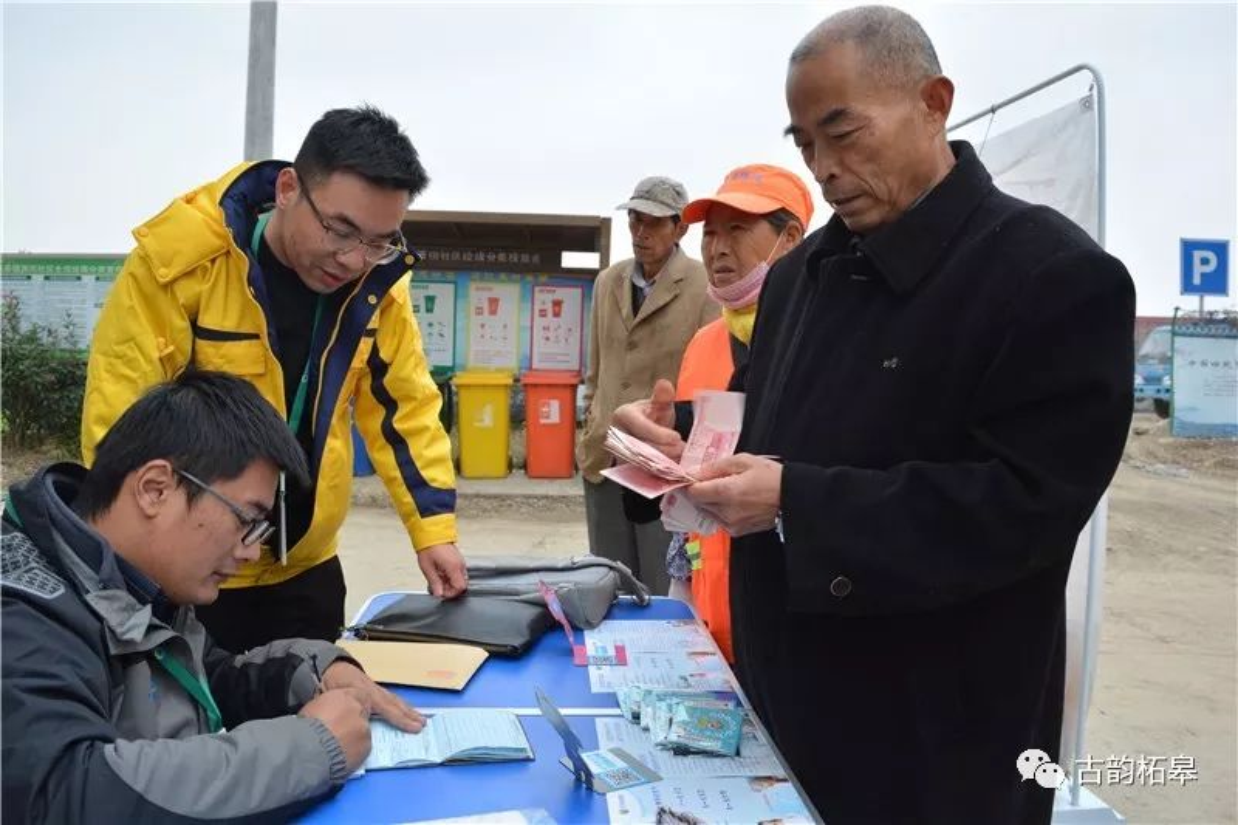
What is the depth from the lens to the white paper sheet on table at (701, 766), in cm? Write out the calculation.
Edge pixels: (597, 743), (778, 757)
True span across the line of sight ≈ 30.9 cm
Span in pixels = sqrt((778 - 597)^2 + (757 - 743)^2) = 182 px
Focal length ≈ 900 px
Distance from the camera = focal length * true span / span in pixels = 900 * 30.9 / 182 = 152.8 cm
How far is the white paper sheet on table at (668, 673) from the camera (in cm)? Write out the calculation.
Edge pixels: (588, 675), (732, 672)
True span across the line of sight ≈ 31.5 cm
Span in pixels = sqrt((732 - 588)^2 + (675 - 672)^2) = 144 px
Distance from the camera = focal length * true span / span in pixels = 900 * 31.5 / 144 = 196.9 cm
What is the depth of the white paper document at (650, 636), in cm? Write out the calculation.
Edge pixels: (584, 640), (714, 640)
True span across the line of sight ≈ 32.3 cm
Span in pixels = 714 - 584 = 130 px
Distance from the camera = focal length * true span / span in pixels = 900 * 32.3 / 130 = 223.6 cm
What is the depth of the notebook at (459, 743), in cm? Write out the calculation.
Edge pixels: (365, 764), (534, 754)
True span across the line of sight ≈ 29.0 cm
Span in pixels = sqrt((534 - 365)^2 + (764 - 754)^2) = 169 px
Distance from the camera = focal length * true span / span in pixels = 900 * 29.0 / 169 = 154.4 cm
